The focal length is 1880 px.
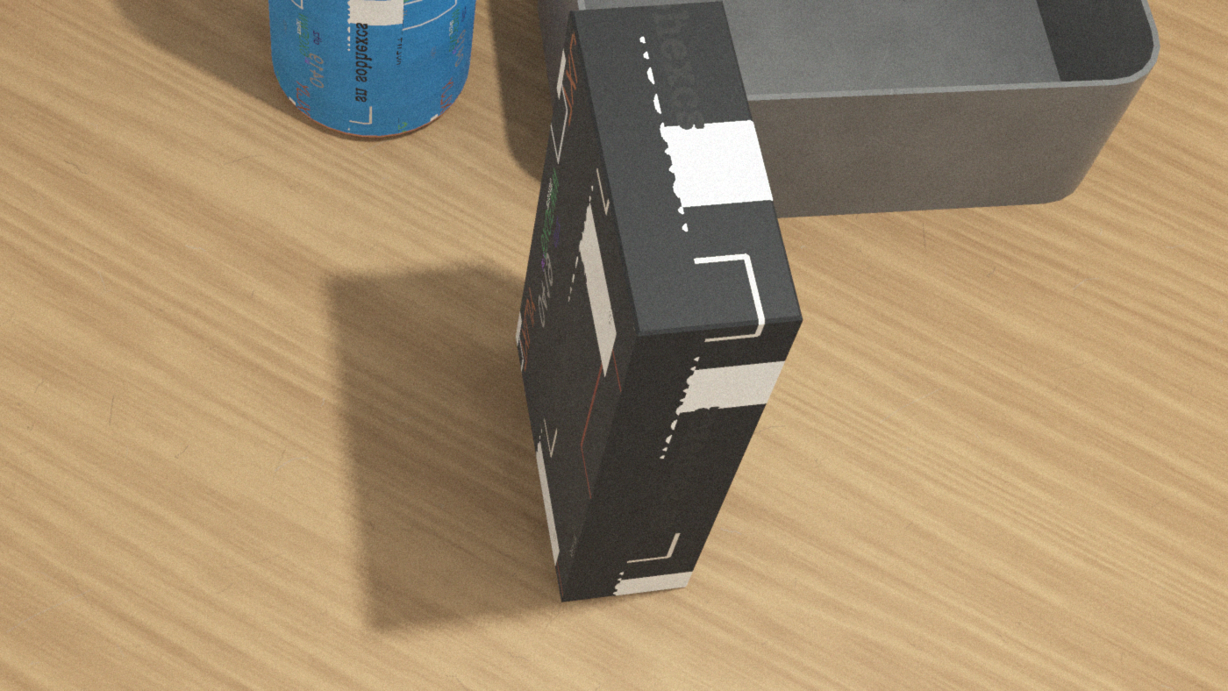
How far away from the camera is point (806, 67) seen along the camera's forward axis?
653mm

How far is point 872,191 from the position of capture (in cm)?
61.9

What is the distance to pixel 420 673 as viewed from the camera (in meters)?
0.54

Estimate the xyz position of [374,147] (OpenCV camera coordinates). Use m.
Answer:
(-0.079, -0.065, 0.619)

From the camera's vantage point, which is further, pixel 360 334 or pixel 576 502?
pixel 360 334

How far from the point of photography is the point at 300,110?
617mm

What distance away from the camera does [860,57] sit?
25.93 inches

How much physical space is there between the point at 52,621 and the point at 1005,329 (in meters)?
0.31

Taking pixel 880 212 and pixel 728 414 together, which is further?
pixel 880 212

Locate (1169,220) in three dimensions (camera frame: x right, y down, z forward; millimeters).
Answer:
(191, -43, 645)

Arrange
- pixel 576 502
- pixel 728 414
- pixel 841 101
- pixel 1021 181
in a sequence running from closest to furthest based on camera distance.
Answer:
pixel 728 414 → pixel 576 502 → pixel 841 101 → pixel 1021 181

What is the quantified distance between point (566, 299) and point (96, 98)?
21.1 centimetres

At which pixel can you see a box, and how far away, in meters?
(648, 295), 0.412 meters

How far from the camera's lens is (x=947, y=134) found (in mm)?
594

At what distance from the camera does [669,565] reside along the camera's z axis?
53.9 cm

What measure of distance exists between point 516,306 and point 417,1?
102 millimetres

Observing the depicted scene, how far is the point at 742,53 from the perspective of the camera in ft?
2.14

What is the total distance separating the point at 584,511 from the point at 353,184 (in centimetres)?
16.9
